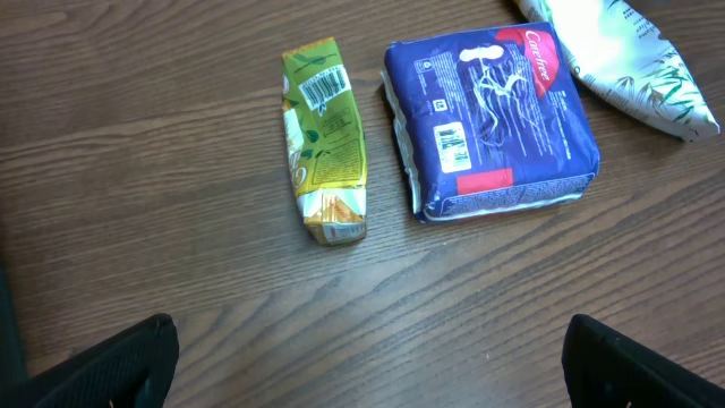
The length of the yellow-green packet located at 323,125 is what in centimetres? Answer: 13.5
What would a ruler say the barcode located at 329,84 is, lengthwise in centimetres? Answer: 3.3
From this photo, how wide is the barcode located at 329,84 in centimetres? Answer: 1.9
